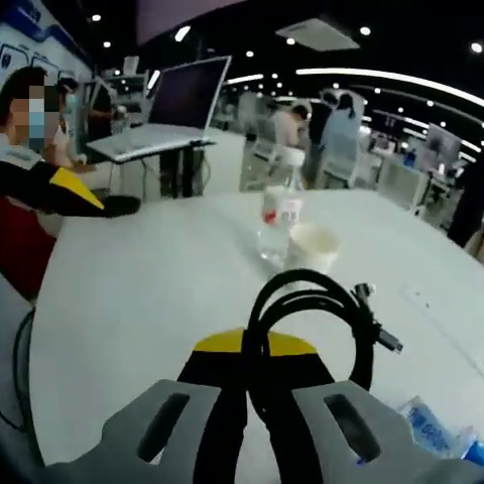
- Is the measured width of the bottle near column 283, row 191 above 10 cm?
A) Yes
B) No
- B
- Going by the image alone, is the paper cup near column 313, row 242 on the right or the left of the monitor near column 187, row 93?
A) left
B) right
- B
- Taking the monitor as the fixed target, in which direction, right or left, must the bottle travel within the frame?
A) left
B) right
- A
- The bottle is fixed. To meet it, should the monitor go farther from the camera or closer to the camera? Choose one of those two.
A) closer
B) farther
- A
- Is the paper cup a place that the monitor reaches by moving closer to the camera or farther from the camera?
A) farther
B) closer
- B
